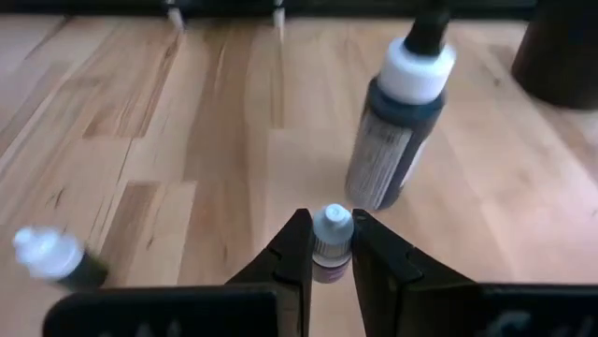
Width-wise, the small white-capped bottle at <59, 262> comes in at 0.020 meters.
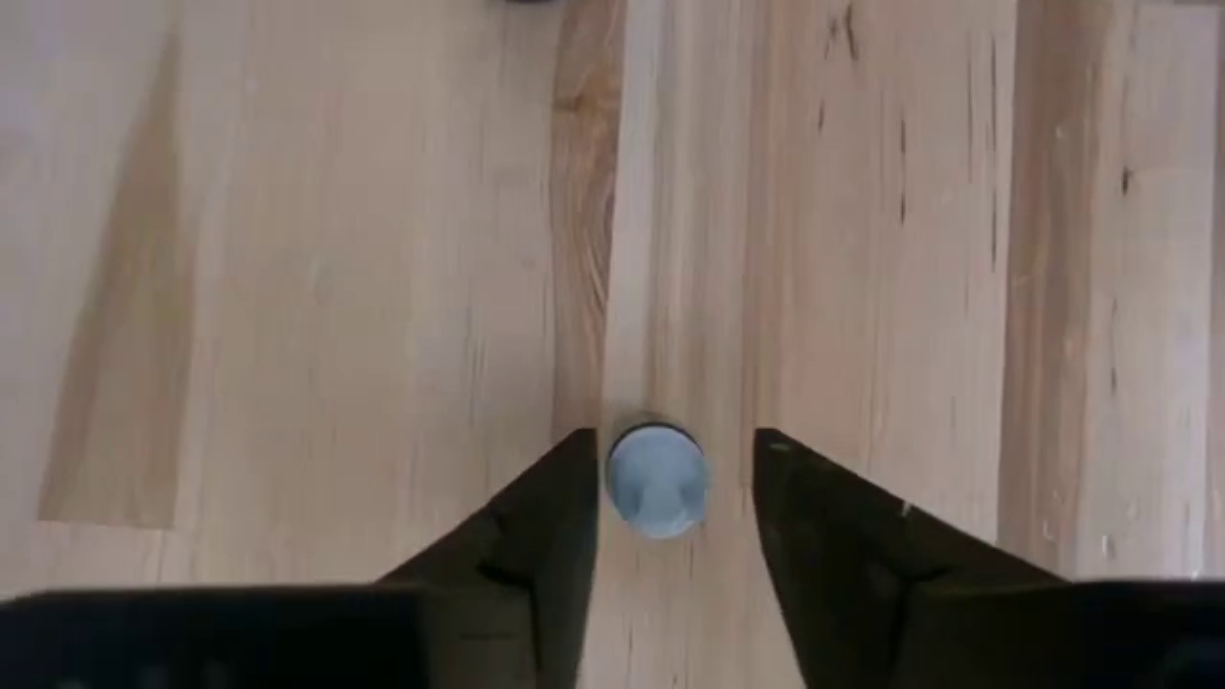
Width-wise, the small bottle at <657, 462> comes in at 0.017 meters.
